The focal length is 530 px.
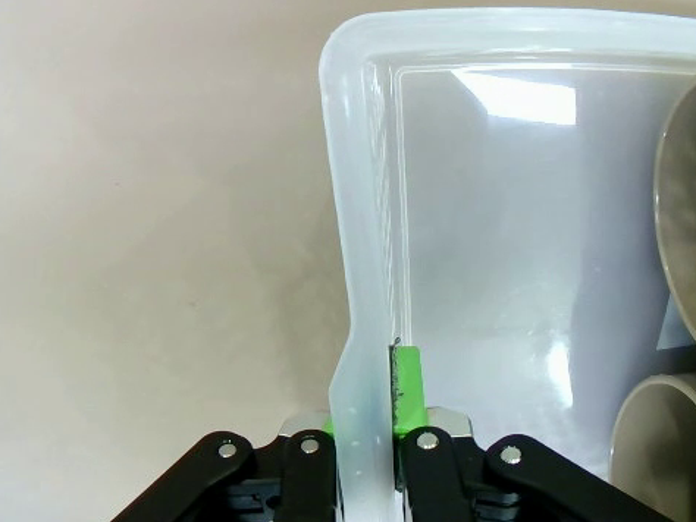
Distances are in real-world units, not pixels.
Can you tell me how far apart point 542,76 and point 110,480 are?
27.3 cm

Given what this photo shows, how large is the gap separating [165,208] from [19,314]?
9.5cm

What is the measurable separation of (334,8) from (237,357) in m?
0.133

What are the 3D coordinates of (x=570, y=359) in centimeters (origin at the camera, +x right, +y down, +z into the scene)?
(9.0, 4.1, 20.1)

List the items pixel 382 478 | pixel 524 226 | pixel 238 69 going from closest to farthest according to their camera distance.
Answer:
pixel 382 478 < pixel 238 69 < pixel 524 226

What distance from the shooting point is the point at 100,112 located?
0.546ft

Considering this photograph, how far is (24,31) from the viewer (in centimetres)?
15.5

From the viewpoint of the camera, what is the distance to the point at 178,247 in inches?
7.32

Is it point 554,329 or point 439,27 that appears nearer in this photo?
point 439,27

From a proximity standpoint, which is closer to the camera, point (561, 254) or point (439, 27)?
point (439, 27)

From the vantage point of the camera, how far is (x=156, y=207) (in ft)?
0.590

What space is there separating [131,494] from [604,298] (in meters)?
0.249

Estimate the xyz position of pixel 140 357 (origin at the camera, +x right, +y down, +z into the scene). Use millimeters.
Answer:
(-86, 40, 208)

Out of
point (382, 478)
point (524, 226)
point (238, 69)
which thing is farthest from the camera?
point (524, 226)

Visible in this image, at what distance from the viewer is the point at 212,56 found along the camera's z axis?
157mm

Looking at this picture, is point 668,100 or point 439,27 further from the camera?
point 668,100

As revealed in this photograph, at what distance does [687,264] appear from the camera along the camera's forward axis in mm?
163

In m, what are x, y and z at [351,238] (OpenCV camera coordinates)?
(0.001, -0.006, 0.138)

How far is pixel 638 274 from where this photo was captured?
0.186 meters

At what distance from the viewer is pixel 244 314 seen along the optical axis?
19.6 centimetres

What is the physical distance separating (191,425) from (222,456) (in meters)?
0.126

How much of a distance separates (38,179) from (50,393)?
0.353ft

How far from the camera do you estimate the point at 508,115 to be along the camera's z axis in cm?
16.7
